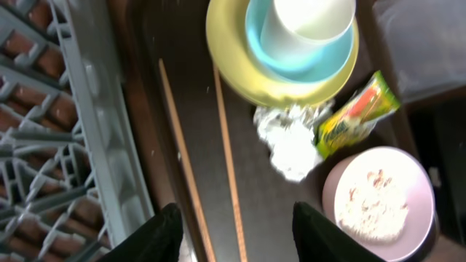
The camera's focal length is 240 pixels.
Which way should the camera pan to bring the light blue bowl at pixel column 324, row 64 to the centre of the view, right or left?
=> Right
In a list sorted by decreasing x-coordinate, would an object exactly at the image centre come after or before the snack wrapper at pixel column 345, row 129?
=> After
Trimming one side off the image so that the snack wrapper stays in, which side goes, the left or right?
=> Left
